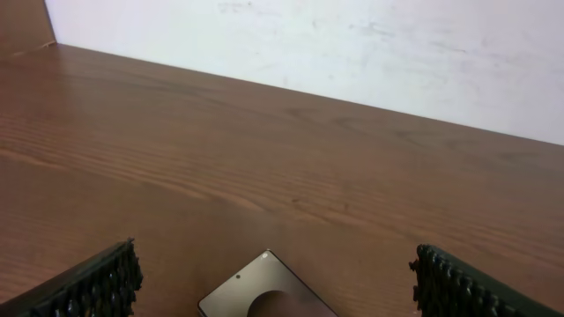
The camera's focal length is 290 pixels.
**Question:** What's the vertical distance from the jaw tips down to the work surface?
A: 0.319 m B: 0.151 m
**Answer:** B

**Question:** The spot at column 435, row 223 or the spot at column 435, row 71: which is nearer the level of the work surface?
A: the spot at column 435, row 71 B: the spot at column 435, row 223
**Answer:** B

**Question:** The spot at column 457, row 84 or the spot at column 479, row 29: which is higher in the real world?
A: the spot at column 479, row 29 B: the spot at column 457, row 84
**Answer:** A

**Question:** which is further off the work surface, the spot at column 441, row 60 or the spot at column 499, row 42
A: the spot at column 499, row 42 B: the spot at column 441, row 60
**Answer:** A

